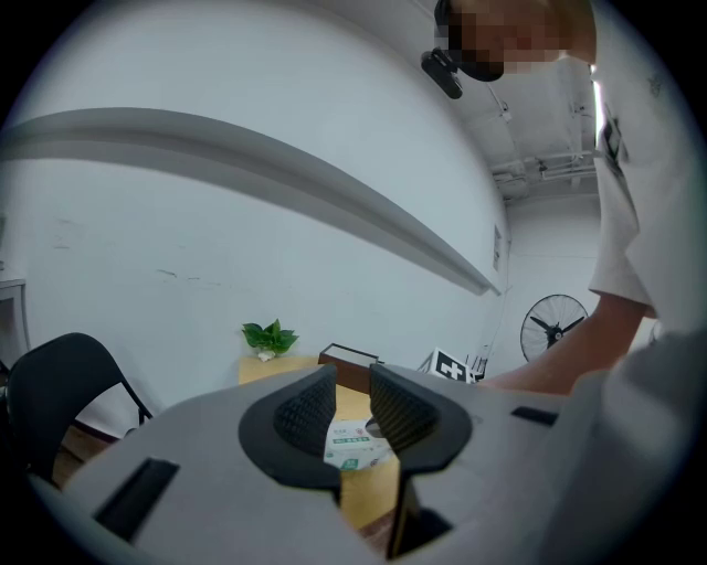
How far is the surface at (466, 347) from the surface at (483, 158)?

2.58 metres

Can you see whether the surface at (418, 241) or the surface at (503, 252) is farther from the camera?

The surface at (503, 252)

In three-dimensional space, how far apart are the surface at (482, 206) and the surface at (418, 241)?

1.18 metres

Could you tell me how far apart the surface at (468, 160) and the surface at (285, 224) really are?

1.95 metres

What's farther from the viewpoint: the surface at (483, 158) or the surface at (285, 224)?

The surface at (483, 158)

Is the camera closer to the surface at (482, 206) than to the surface at (466, 347)?

Yes

